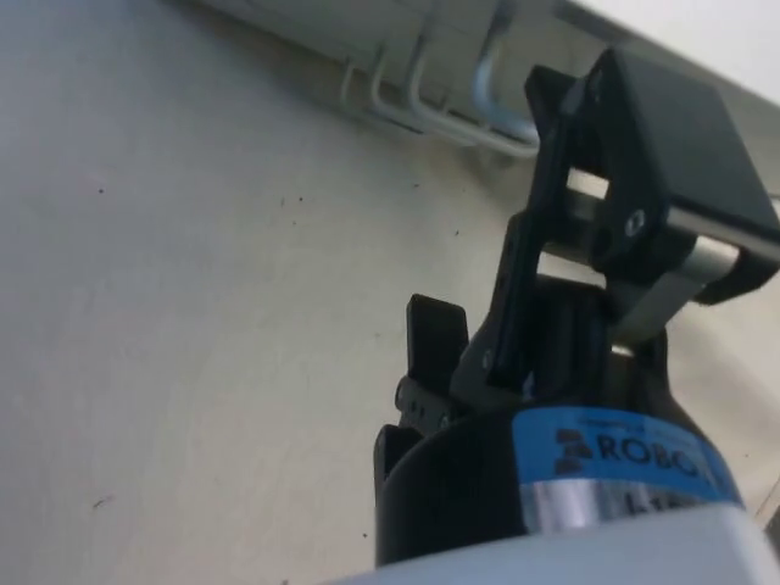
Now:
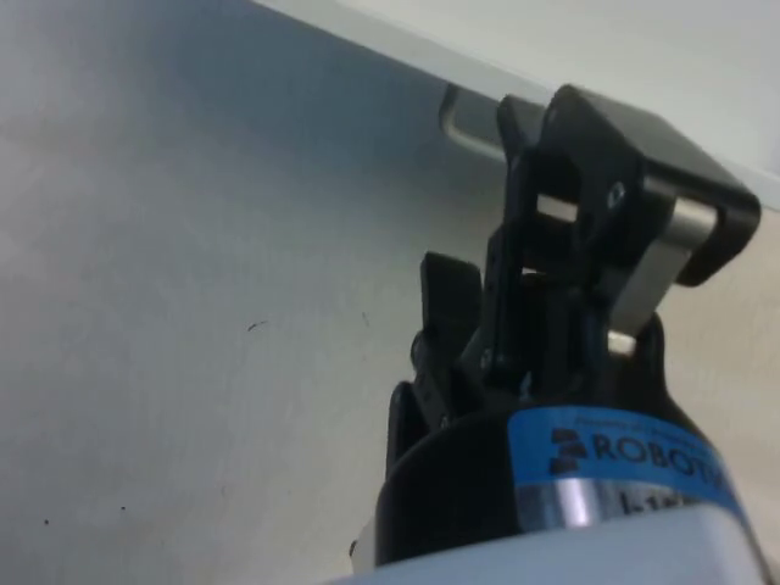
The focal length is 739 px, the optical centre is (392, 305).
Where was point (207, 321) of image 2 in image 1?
[51, 502]
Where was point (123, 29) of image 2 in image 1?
out of view
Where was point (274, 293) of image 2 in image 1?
[121, 468]
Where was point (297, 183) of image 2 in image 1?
[138, 362]
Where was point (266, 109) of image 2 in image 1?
[98, 293]
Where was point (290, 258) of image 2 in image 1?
[135, 434]
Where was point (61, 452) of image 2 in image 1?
out of view
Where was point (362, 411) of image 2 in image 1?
[219, 565]
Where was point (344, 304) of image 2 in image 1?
[195, 470]
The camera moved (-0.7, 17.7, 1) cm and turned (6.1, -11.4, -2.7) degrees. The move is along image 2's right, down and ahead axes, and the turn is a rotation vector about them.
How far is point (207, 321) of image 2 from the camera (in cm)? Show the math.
In image 1: (51, 502)
Lens distortion: small
With the camera's turn undone = (51, 502) rotated by (-6.1, 11.4, 2.7) degrees = (198, 560)
Shift in y = 560 - 321 = 239 px
Pixels from centre = 560 - 305 = 255 px
Depth = (focal length * move down - pixels from centre * move ahead) / shift = (739 * 17.7 - 255 * 1) / 239 = (13080.3 - 255) / 239 = 12825.3 / 239 = 53.7 cm
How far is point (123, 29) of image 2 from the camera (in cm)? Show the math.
In image 1: out of view, so can't triangulate
Estimated depth ≈ 50.6 cm
